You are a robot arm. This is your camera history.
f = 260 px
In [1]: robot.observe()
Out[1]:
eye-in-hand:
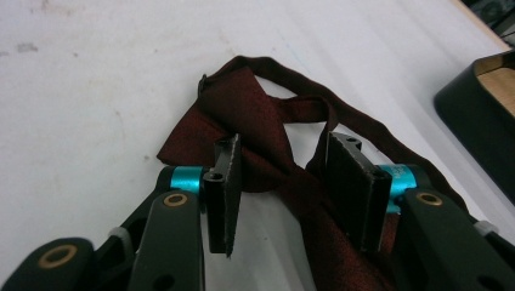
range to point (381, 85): 17 cm
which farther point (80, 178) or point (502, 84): Point (502, 84)
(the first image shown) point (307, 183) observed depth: 9 cm
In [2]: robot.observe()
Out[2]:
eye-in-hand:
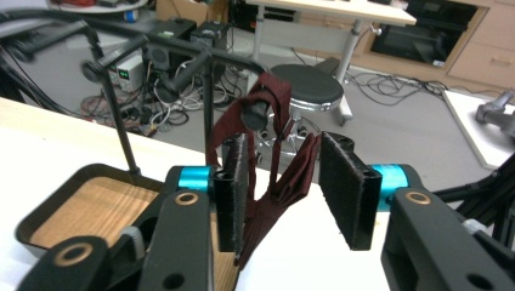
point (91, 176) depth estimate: 29 cm
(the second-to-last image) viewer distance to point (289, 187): 10 cm
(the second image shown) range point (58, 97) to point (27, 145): 147 cm
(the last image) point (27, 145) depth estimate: 34 cm
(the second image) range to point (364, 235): 8 cm
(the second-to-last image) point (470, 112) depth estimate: 15 cm
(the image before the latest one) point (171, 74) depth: 14 cm
